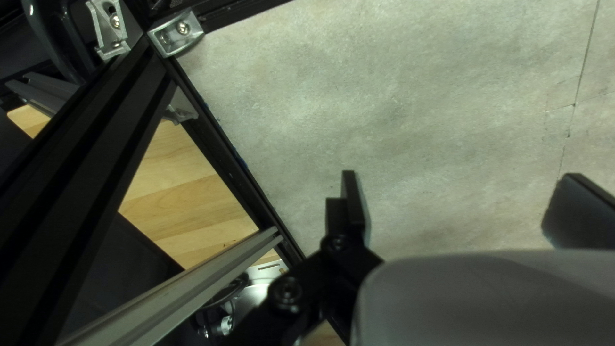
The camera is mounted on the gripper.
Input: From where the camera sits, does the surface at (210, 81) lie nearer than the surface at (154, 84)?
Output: no
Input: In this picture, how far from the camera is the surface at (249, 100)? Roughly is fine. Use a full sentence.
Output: Relative to the camera, the surface at (249, 100) sits at a depth of 29 centimetres.
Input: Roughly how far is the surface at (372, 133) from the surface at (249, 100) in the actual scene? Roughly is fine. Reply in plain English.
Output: Straight-line distance, the surface at (372, 133) to the surface at (249, 100): 12 centimetres.
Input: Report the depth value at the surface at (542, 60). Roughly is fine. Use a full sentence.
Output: By my estimate, the surface at (542, 60) is 28 centimetres from the camera.
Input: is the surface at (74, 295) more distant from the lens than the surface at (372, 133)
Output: no
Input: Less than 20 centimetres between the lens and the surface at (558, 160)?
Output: no
